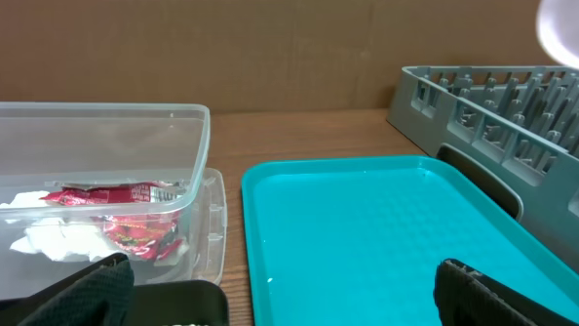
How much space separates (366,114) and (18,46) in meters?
0.609

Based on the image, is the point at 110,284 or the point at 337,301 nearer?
the point at 110,284

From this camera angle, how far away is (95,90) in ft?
1.762

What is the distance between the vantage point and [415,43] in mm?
621

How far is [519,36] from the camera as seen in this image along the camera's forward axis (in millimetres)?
668

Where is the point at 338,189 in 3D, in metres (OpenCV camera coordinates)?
(0.064, 0.035, 0.413)

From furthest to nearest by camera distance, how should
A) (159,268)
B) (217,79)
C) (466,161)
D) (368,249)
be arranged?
(217,79) → (466,161) → (368,249) → (159,268)

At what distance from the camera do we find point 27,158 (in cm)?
35.7

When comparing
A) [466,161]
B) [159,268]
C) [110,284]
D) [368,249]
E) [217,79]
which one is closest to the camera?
[110,284]

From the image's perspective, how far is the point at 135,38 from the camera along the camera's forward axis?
1.666 ft

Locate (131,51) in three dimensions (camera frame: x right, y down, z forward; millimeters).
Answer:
(-262, -185, 516)

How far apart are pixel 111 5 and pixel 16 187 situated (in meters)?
0.297

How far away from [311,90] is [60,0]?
0.428 m

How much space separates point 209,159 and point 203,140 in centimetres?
17.3

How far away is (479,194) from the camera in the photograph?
404 mm

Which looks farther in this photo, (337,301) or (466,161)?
(466,161)

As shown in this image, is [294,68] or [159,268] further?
[294,68]

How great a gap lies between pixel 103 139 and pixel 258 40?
311 millimetres

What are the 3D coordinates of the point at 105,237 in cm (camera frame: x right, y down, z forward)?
(-14.5, 5.9, 24.7)

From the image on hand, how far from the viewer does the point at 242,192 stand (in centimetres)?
39.7

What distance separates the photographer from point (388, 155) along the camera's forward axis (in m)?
0.507

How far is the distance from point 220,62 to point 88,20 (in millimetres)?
210

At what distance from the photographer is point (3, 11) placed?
0.454m
